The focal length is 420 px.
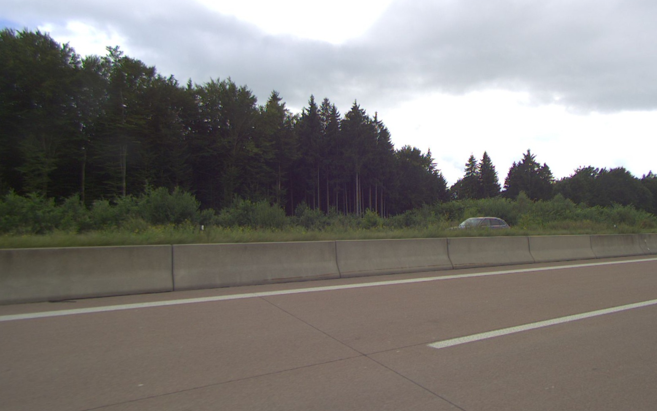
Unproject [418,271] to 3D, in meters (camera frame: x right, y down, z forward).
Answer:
(2.18, 1.54, 9.90)

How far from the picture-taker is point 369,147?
7812 centimetres

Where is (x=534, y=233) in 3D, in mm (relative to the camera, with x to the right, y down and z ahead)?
(6701, 890, 13169)

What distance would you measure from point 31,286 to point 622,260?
50.0 ft

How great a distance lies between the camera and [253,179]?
67788 millimetres

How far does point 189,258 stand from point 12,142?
7073 cm

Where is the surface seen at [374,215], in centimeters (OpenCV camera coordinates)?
(426, 89, 3806)

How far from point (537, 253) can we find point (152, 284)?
11236 mm

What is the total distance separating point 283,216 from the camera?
45047 millimetres

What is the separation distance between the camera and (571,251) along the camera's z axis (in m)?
13.9

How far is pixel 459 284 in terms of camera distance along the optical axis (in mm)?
8256

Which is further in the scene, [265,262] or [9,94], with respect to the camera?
[9,94]

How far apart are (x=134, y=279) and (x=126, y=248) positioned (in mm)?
558

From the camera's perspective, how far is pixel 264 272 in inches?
336

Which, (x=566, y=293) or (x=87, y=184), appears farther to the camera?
(x=87, y=184)

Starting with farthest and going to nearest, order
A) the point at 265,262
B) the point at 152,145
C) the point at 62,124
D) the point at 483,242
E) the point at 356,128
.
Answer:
the point at 356,128 > the point at 152,145 > the point at 62,124 > the point at 483,242 > the point at 265,262

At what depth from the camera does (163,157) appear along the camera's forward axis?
63.3 meters

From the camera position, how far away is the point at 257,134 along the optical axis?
6914 cm

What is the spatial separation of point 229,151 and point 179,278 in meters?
60.5

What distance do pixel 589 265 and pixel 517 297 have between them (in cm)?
574

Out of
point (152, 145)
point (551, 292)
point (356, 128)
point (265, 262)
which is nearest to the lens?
point (551, 292)

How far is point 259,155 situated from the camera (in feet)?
224

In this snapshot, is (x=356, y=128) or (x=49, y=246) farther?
(x=356, y=128)
